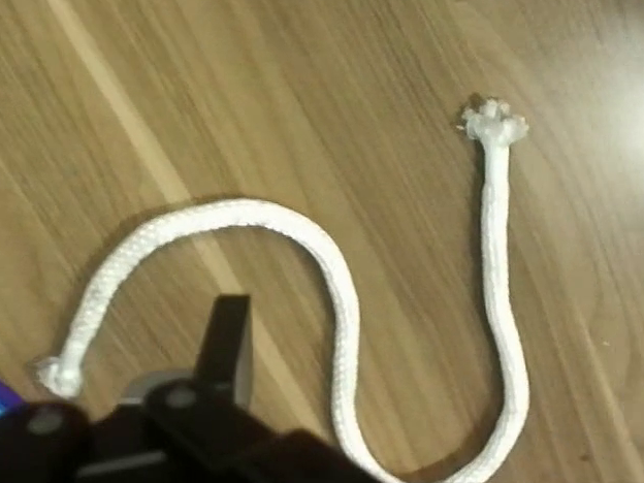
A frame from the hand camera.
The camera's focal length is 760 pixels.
distance from camera to the spot at x=437, y=38? Roughly is fine. Answer: 38 cm
Tell me if the spot at x=71, y=246 is nearer to the camera than 68 cm. (Y/N) Answer: Y
Estimate the distance from the camera to the spot at x=417, y=347. Roughly is fine. Answer: 45 cm
What depth does the camera see the spot at x=94, y=369 at? Roughly is fine. Answer: 44 cm
how far away is the spot at x=120, y=386 from the camera in this shot
Roughly is fine. Answer: 45 cm
What's the camera depth reading for the spot at x=558, y=178? Roughly is fine. Answer: 41 cm
